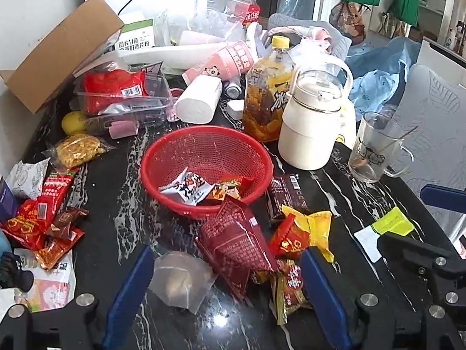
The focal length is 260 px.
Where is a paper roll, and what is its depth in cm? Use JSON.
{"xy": [196, 105], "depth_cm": 49.3}
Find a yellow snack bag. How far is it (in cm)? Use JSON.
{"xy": [316, 223], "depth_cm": 30.5}
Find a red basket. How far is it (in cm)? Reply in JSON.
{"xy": [213, 152], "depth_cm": 42.0}
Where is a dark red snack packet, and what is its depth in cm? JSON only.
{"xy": [60, 227], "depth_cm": 28.7}
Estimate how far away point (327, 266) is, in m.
0.096
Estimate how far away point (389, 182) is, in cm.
42.5
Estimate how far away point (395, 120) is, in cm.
64.1
